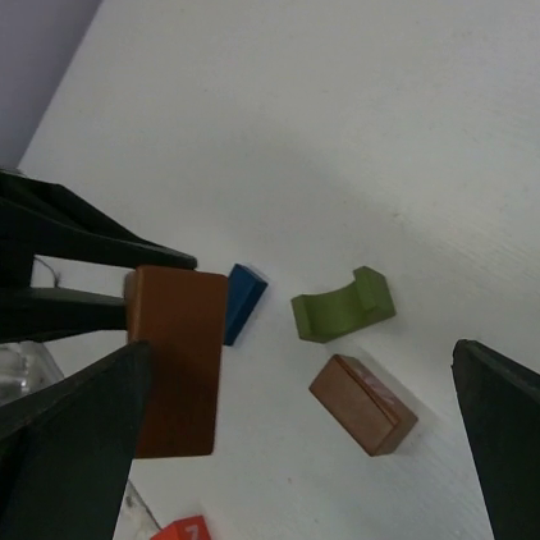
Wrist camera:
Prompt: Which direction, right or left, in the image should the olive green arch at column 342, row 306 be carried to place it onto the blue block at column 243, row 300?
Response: left

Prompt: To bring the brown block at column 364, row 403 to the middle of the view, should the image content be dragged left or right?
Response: left

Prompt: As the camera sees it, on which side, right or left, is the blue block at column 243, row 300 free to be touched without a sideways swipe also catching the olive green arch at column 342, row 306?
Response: left

